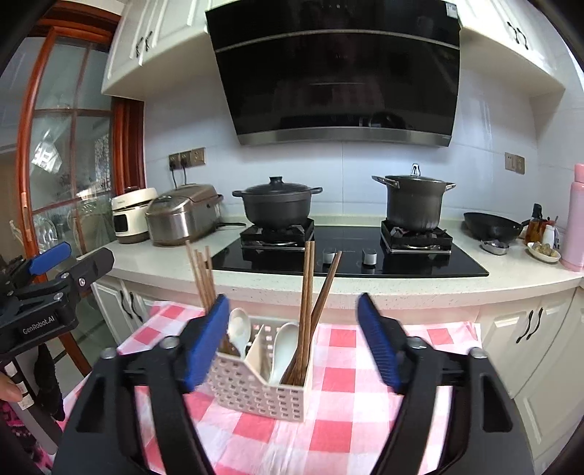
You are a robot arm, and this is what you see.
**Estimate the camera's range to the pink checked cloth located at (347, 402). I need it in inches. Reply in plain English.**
In camera coordinates, the pink checked cloth located at (347, 402) has a depth of 11.2 in.

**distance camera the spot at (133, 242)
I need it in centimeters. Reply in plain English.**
From the lens, the spot at (133, 242) is about 86.2 cm away.

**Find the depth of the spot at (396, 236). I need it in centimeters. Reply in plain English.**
The camera is separated from the spot at (396, 236) by 61.3 cm.

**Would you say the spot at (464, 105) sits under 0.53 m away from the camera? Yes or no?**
no

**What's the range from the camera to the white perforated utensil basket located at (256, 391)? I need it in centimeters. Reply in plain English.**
In camera coordinates, the white perforated utensil basket located at (256, 391) has a depth of 24.5 cm.

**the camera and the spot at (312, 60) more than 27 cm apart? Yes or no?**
yes

